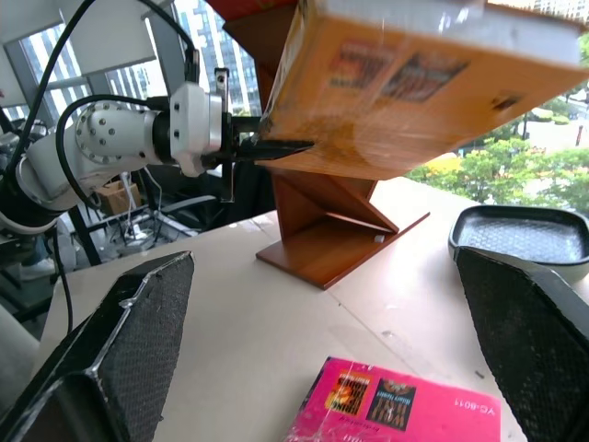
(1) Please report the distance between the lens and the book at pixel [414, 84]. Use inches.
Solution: ~8.4 inches.
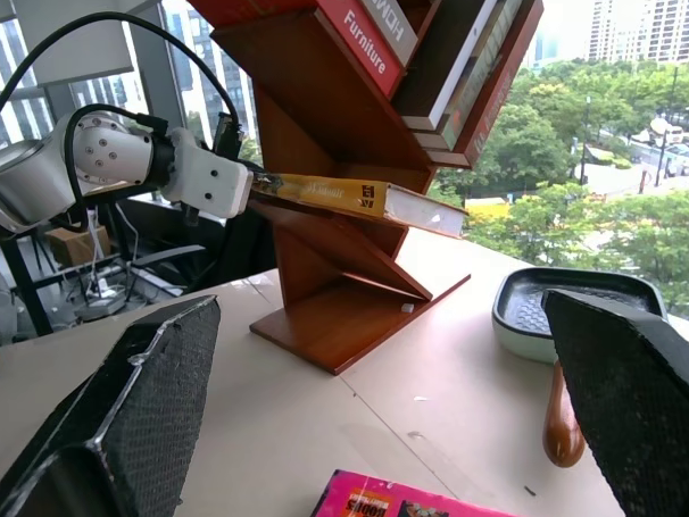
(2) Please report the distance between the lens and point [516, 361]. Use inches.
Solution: ~18.1 inches.
